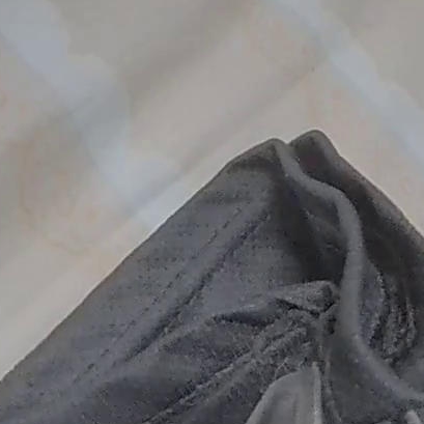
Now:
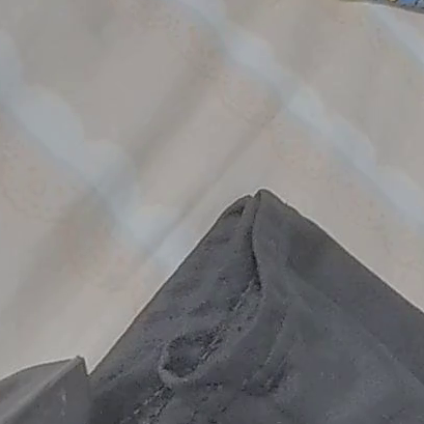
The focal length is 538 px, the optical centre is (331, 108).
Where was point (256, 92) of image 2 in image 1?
[294, 37]
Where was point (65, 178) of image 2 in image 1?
[34, 95]
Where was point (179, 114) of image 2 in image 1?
[195, 44]
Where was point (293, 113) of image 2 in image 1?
[337, 69]
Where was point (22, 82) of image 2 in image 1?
out of view
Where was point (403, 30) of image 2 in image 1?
out of view
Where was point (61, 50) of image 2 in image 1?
out of view
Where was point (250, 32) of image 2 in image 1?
out of view
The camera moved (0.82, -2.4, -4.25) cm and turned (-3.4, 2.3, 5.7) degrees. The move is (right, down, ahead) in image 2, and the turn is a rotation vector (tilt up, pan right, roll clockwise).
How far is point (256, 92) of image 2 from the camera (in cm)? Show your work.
Match in image 1: (294, 37)
Lens distortion: small
Without the rotation = (294, 37) rotated by (3.4, -2.3, -5.7) degrees = (263, 9)
Disparity in y = 9 - 92 = -83 px
Pixels from centre = 9 - 108 = -99 px
Depth = (focal length * move down - pixels from centre * move ahead) / disparity = (538 * (-2.4) - (-99) * (-4.25)) / (-83) = (-1291.2 - 420.75) / (-83) = -1711.95 / (-83) = 20.6 cm
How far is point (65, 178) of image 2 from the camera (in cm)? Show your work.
Match in image 1: (34, 95)
Lens distortion: too large to triangulate
Estimated depth ≈ 15.3 cm
